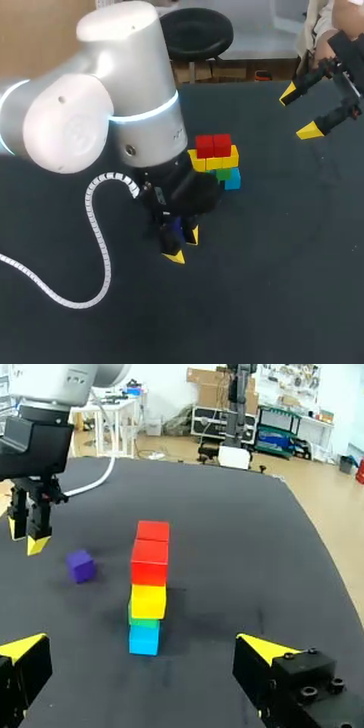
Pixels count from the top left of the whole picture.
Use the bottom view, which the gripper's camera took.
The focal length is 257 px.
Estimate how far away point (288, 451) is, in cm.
339.6
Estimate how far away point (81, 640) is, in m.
0.28
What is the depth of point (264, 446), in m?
3.35
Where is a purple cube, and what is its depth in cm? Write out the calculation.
Location: (80, 567)
Edges: (75, 552), (86, 581)
Apparent span = sqrt((86 - 75)^2 + (581 - 552)^2) = 31 px
Actual span ≈ 4.4 cm
Depth = focal length * actual span / apparent span = 257 * 4.4 / 31 = 36.5 cm
